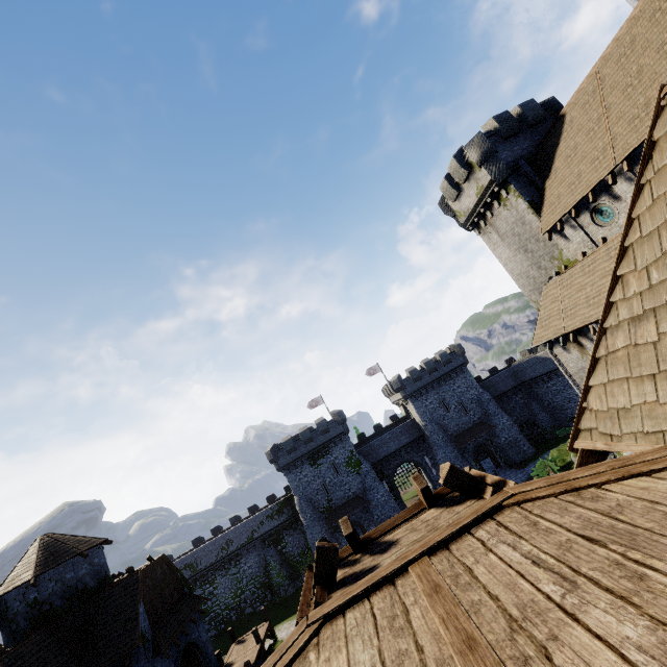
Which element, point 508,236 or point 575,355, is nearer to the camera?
point 575,355

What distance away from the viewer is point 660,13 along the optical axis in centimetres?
1418

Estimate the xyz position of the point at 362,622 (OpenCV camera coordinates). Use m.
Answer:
(0.27, 2.76, 3.19)

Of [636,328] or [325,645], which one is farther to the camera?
[636,328]

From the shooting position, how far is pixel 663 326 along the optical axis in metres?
3.46

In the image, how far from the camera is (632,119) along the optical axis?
50.0ft

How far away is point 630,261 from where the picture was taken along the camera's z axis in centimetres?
394

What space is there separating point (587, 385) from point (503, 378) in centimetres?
4969

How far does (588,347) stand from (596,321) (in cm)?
269

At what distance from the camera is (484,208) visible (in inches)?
1012

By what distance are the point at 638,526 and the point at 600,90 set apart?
23.5 meters

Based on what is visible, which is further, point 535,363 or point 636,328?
point 535,363

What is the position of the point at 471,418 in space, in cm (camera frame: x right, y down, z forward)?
(1919, 1180, 4634)

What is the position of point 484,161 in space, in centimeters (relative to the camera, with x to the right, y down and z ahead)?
(1044, -1195, 2311)

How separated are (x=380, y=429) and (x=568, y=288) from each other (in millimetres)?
37446

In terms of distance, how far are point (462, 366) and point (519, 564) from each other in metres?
48.3

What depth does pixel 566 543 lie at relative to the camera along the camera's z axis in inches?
107

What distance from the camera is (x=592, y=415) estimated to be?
4.35 m

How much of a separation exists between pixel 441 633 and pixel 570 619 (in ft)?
2.99

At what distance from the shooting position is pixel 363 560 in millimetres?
4465

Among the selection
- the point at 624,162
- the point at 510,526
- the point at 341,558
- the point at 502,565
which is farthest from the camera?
the point at 624,162

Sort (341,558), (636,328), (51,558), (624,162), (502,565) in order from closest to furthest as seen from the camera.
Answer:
(502,565)
(636,328)
(341,558)
(624,162)
(51,558)

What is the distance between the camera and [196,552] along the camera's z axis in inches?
1752
